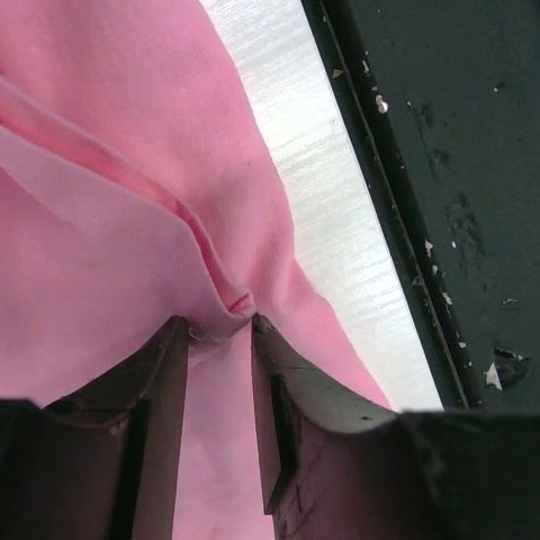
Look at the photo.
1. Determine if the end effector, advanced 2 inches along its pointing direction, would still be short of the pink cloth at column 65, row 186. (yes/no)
No.
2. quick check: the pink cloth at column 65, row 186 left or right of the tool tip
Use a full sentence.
With respect to the fingers, the pink cloth at column 65, row 186 is located on the left.
